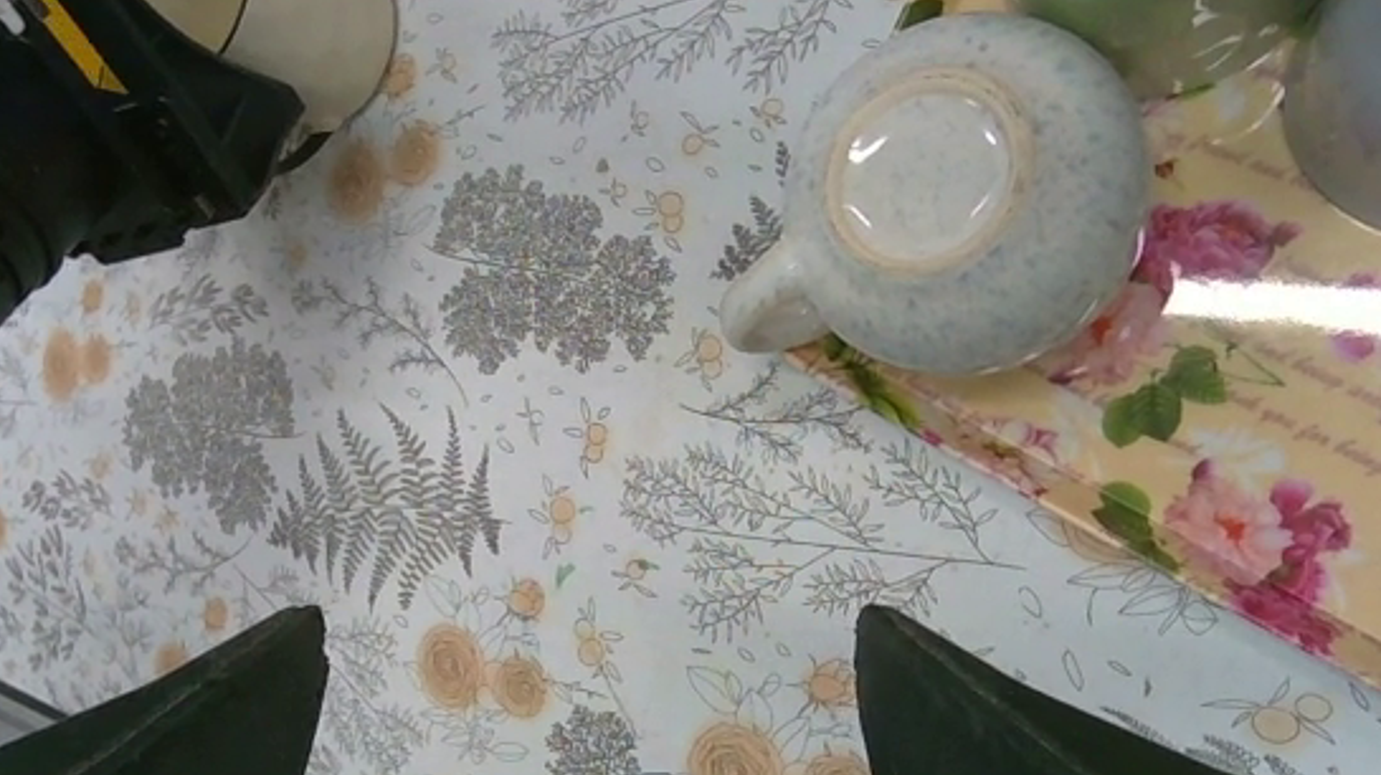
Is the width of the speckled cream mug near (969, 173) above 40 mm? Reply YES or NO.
YES.

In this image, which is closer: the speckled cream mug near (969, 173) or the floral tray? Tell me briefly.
Should be the speckled cream mug.

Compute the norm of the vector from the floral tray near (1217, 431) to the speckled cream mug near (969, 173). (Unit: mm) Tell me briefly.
Around 119 mm, point to point.

